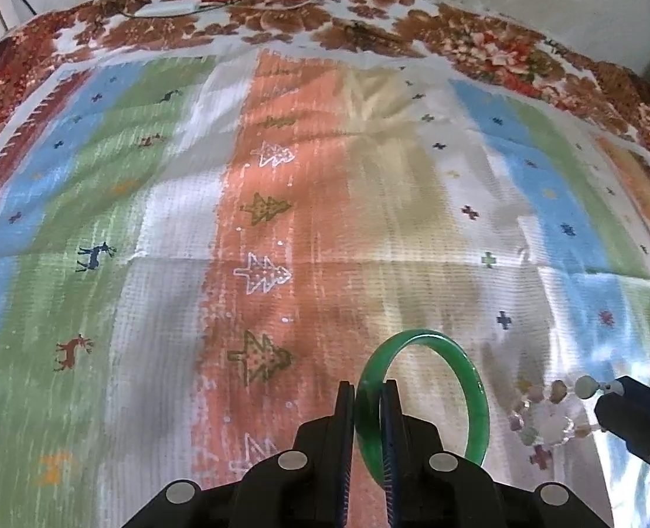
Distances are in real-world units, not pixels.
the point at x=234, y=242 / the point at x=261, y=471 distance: 0.23m
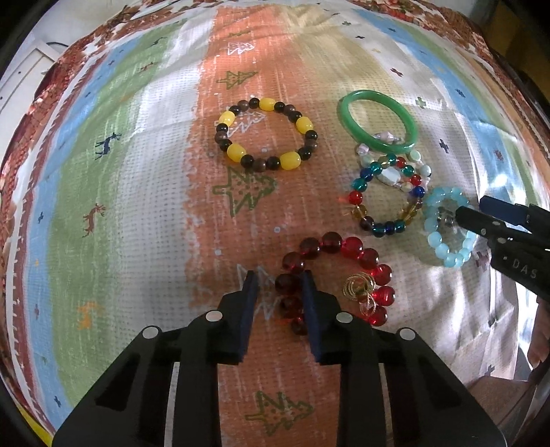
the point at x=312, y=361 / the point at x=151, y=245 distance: 0.13m
